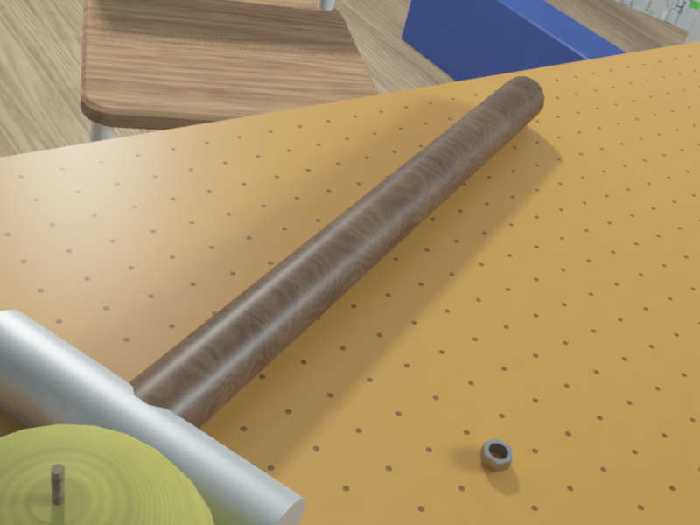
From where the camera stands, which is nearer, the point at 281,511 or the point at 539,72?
the point at 281,511

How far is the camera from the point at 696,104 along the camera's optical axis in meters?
0.57

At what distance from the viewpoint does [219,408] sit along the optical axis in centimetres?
28.3

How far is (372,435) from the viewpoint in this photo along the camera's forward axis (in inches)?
11.83

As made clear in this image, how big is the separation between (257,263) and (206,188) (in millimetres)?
53

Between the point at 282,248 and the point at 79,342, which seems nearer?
the point at 79,342

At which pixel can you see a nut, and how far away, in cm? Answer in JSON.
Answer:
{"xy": [498, 450], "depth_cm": 30.4}

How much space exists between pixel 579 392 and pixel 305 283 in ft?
0.37

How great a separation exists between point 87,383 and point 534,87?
31.1cm

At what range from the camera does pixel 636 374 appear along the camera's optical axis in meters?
0.35

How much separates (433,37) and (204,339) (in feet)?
7.76

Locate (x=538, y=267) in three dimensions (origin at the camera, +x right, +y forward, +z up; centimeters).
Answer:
(8.4, 39.5, -0.2)

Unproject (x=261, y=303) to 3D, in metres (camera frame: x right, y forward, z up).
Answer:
(-0.030, 0.302, -0.014)

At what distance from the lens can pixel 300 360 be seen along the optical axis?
1.052 ft

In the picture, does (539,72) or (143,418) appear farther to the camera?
(539,72)

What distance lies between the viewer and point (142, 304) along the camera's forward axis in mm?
327

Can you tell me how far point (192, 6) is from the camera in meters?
1.47

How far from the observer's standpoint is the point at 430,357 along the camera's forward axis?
336mm
